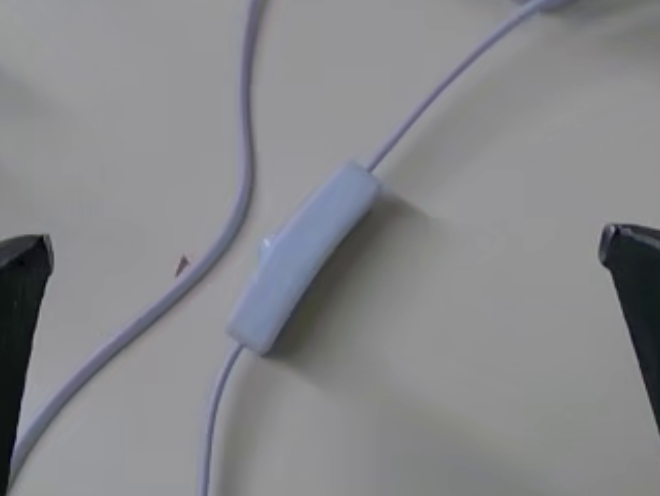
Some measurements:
Operator: Give me the depth of the surface at (492, 11). Round it. Say it as you would aloud.
Robot: Twenty-six centimetres
Operator: How far is the surface at (165, 281) from me, looking through this camera? Round it. Say it as you would aloud.
Robot: Twenty-five centimetres
Operator: What is the direct line distance between the surface at (414, 268) and the surface at (387, 129)? Round it. Say it as you would aloud.
Robot: Five centimetres
Operator: Quick check: how far is the surface at (370, 283) from the surface at (492, 11)? Round it. Say it as you would aloud.
Robot: Ten centimetres
Operator: How much distance separates the camera from the surface at (414, 268)? Round it. Say it as you would aloud.
Robot: Twenty-three centimetres
Operator: Are the camera and the surface at (470, 98) separated by more than 47 centimetres? Yes or no?
Robot: No
Operator: Tell me the distance from the viewpoint to the surface at (387, 129). Round it. Say it as you would aloud.
Robot: Twenty-six centimetres
